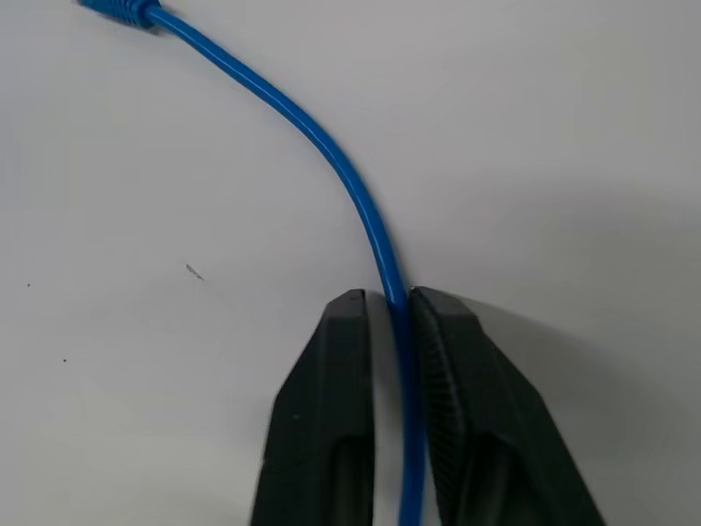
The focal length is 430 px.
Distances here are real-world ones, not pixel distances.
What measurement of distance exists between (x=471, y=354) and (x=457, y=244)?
1.33 inches

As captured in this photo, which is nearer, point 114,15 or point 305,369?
point 305,369

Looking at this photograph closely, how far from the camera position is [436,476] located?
7.4cm

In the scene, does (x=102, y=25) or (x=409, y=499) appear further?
(x=102, y=25)

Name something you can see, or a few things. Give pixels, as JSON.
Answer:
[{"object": "thin light-blue cable", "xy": [330, 152]}]

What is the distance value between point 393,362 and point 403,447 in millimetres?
18

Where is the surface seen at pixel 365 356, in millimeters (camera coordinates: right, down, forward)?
(3, 15, 70)

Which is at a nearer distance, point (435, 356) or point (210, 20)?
point (435, 356)

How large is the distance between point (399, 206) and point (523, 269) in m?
0.030

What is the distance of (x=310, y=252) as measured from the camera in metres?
0.109

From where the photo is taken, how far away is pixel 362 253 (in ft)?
0.347

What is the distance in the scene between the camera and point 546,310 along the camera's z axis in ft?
0.301

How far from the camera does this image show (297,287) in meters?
0.109

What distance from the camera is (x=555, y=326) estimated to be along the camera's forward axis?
9.1 centimetres

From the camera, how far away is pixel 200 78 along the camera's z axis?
0.124m

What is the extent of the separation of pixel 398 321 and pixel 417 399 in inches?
0.66

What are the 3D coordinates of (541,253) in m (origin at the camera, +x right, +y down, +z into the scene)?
(0.042, -0.002, 0.093)

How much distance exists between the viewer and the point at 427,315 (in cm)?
7.9
